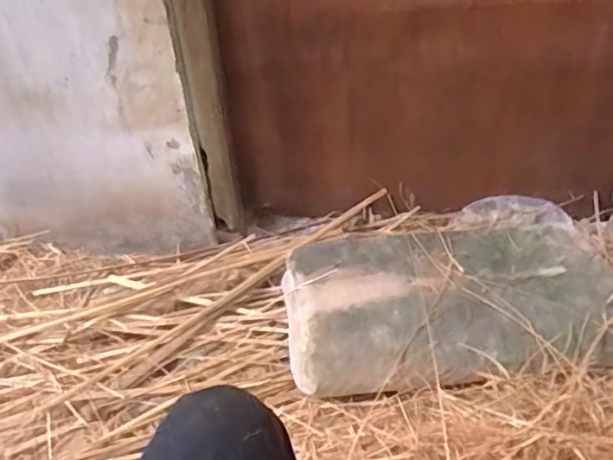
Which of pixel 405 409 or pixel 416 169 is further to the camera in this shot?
pixel 416 169

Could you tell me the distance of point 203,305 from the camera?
119.7cm

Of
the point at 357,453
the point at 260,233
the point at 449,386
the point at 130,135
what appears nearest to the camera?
the point at 357,453

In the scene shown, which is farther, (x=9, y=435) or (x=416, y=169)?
(x=416, y=169)

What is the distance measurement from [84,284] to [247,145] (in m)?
0.47

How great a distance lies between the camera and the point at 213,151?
1.25 meters

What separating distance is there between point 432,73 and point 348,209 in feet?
1.16

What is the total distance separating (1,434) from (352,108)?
2.926 feet

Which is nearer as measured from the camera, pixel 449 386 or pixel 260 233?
pixel 449 386

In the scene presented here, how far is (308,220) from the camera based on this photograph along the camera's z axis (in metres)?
1.41

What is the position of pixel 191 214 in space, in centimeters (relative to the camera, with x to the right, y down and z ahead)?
(-24.8, -3.3, 128.7)

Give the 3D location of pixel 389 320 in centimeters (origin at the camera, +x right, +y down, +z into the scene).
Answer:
(13.8, 15.0, 100.7)

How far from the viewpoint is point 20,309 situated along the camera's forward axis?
4.074 feet

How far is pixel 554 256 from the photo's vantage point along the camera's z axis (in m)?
1.16

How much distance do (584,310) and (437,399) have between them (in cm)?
28.9

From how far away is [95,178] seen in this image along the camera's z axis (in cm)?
127.1

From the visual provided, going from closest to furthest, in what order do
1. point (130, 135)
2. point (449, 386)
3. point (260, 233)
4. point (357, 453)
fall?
point (357, 453) < point (449, 386) < point (130, 135) < point (260, 233)

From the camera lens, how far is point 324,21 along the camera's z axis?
3.665ft

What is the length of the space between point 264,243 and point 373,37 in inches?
18.85

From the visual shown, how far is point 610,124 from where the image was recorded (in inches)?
47.01

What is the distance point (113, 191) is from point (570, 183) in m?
0.97

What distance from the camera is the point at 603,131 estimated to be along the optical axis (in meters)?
1.21

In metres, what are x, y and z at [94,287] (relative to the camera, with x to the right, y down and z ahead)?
(-0.453, 0.123, 1.270)
